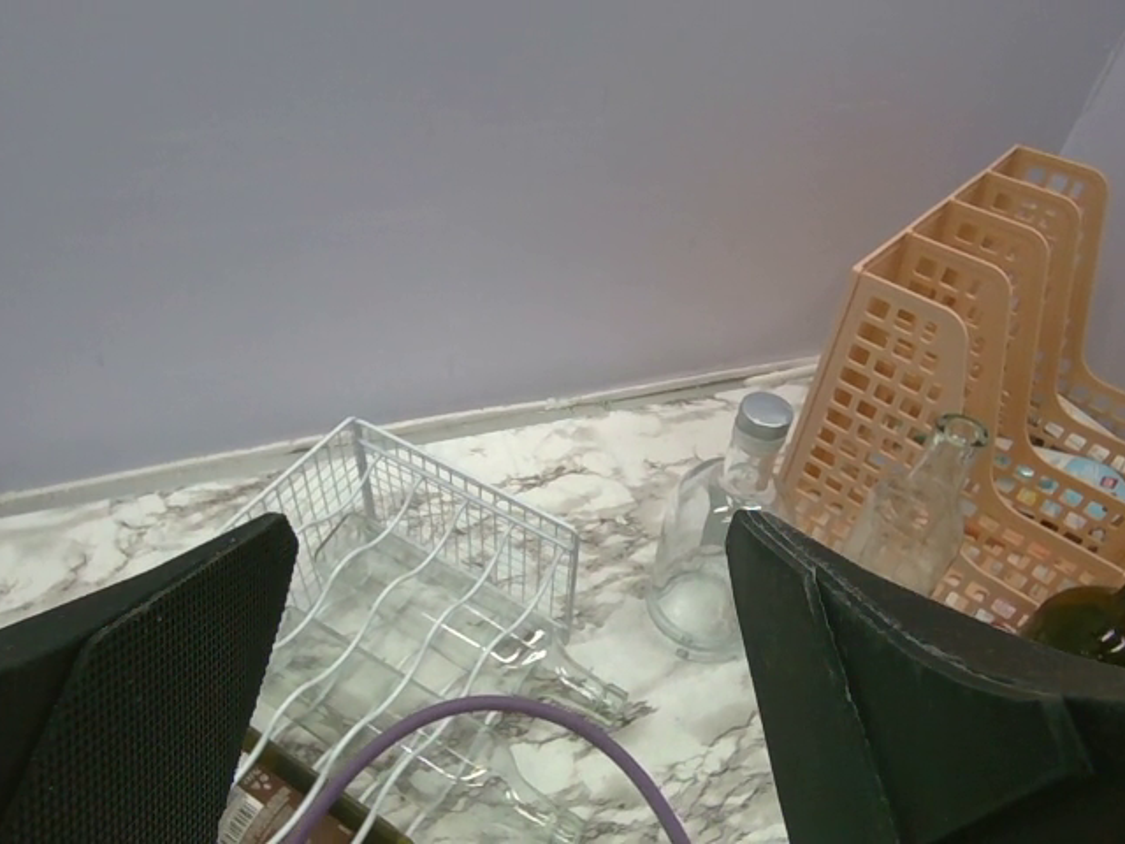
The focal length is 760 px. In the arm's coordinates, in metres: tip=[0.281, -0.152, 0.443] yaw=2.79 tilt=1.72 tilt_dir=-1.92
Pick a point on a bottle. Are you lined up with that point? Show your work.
Bottle: at (1117, 625)
Where the gripper would land if lowered straight down: below the image
Error right in the image: about 0.317 m
Error up in the image: about 0.123 m
Image right, in the arm's axes = (cos(yaw), sin(yaw)) = (cos(2.79), sin(2.79)) = (-0.939, 0.344)
Image up, in the arm's axes = (-sin(yaw), cos(yaw)) = (-0.344, -0.939)
Move = error right * image right + error up * image up = 0.317 * (-0.939, 0.344) + 0.123 * (-0.344, -0.939) = (-0.340, -0.006) m
Goal = tip + move = (0.281, -0.152) + (-0.340, -0.006) = (-0.059, -0.158) m
Length of the move = sqrt((-0.340)^2 + (-0.006)^2) = 0.340 m
Lined up (within 0.02 m)? 0.340 >= 0.02, so no
